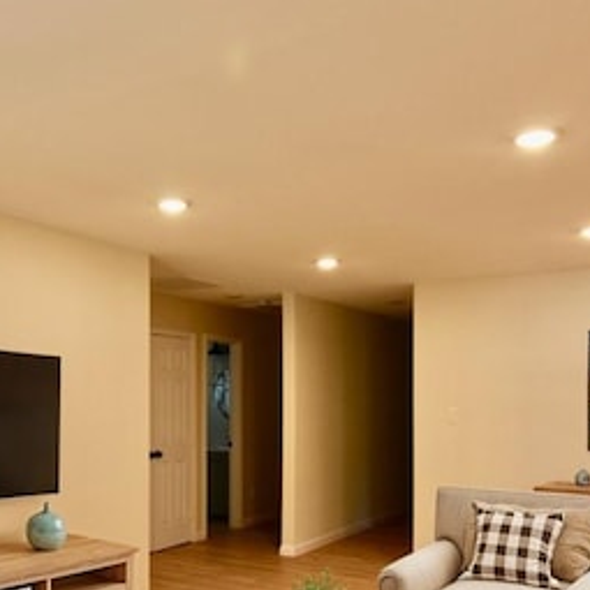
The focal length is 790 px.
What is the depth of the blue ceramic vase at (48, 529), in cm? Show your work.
Edge pixels: (46, 501), (46, 551)
True size ≈ 24.4 cm
Apparent size = 551 - 501 = 50 px
Depth = focal length * true size / apparent size = 790 * 24.4 / 50 = 385.5 cm
